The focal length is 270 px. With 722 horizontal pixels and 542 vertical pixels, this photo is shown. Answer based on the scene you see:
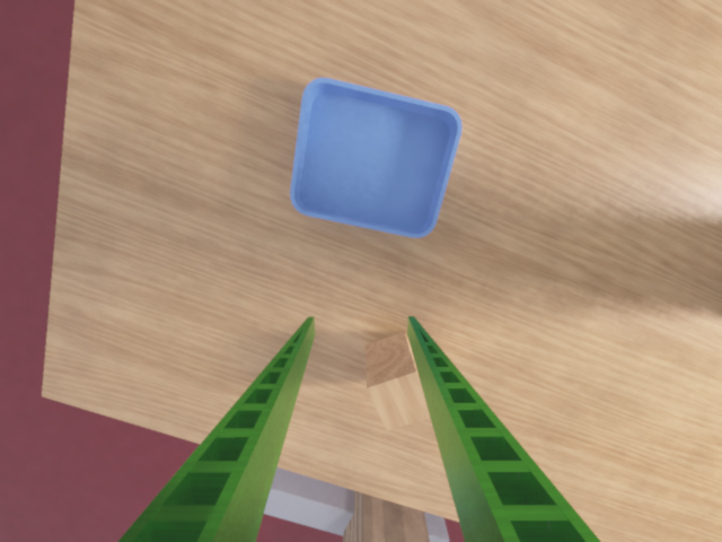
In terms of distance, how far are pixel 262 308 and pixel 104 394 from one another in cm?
18.9

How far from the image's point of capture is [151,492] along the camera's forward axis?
139.7 cm

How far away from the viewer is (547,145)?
0.204 metres

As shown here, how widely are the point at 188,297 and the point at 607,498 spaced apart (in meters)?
0.488

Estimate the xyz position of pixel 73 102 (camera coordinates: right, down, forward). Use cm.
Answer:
(-20.8, -12.2, 19.8)

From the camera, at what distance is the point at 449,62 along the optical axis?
19.0 cm

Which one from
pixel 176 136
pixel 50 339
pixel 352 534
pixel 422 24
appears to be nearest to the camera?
pixel 422 24

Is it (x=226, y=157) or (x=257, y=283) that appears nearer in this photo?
(x=226, y=157)

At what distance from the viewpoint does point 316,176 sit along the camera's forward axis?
20.8 centimetres

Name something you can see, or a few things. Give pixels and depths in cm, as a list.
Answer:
- tray [372, 157]: 20.4 cm
- block [395, 382]: 19.5 cm

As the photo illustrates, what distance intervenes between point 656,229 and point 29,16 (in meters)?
1.579

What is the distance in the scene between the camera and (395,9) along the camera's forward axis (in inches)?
7.14

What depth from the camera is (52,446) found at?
4.314ft

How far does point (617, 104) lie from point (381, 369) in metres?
0.258

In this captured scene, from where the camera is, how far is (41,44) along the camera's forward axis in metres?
0.857

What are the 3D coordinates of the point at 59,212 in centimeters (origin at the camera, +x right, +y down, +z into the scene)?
(-24.3, -4.7, 22.0)

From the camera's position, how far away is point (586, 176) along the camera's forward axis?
21.0 cm

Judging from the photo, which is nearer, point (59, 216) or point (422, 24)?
point (422, 24)
